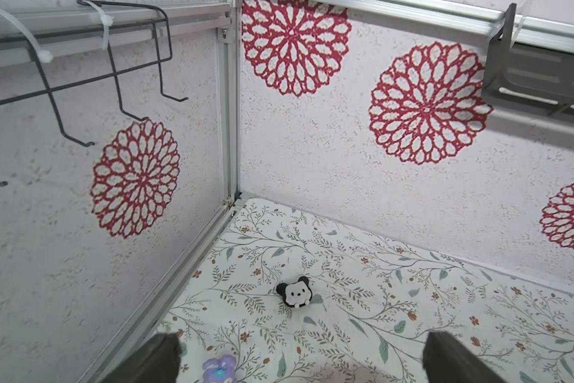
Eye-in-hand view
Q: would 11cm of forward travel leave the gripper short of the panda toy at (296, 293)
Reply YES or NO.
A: YES
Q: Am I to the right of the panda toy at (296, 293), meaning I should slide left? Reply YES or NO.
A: YES
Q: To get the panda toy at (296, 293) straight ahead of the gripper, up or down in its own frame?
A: down
